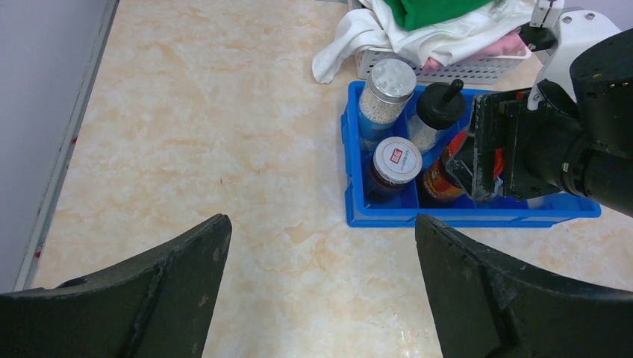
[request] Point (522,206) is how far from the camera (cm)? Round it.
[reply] 46 cm
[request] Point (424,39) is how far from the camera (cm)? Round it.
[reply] 46 cm
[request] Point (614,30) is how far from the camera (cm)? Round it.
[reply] 24 cm
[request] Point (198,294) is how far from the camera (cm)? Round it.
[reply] 11 cm
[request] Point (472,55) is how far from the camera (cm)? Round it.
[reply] 49 cm
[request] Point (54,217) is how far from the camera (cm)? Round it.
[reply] 42 cm
